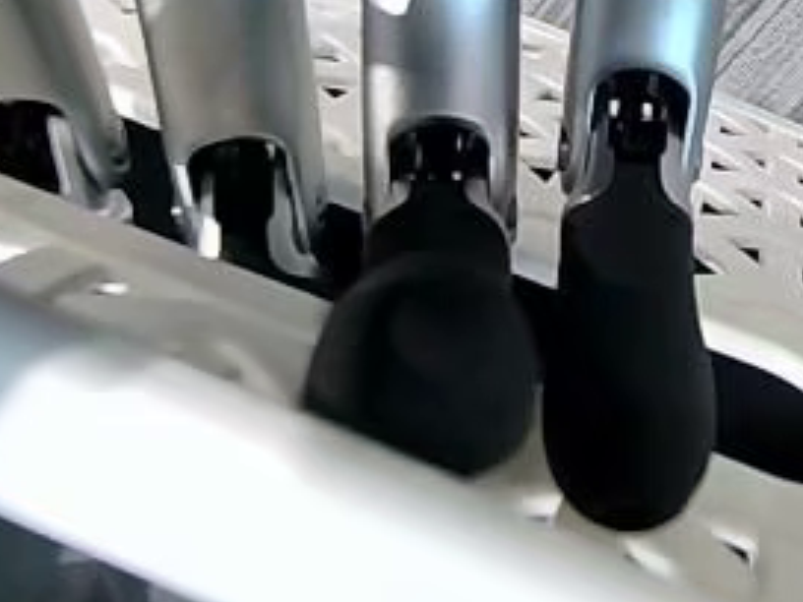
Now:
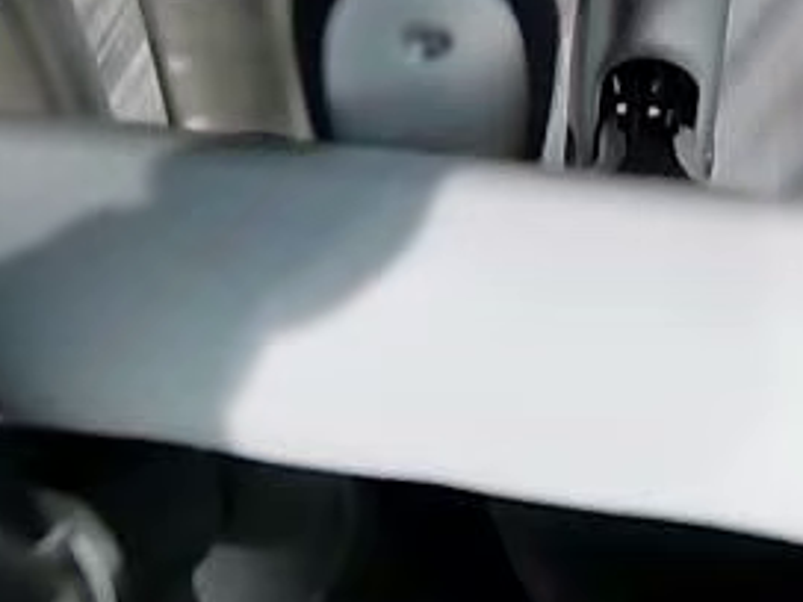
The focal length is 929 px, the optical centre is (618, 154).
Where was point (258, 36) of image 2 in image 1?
on the gripper
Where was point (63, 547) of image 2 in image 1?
on the gripper
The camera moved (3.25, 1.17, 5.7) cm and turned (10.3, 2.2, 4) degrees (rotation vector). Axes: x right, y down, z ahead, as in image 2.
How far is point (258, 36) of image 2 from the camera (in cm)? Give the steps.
In image 1: it moves with the camera, so can't triangulate
Depth by eye ≈ 10.6 cm
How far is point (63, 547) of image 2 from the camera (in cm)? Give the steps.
In image 1: it moves with the camera, so can't triangulate
Depth by eye ≈ 7.0 cm
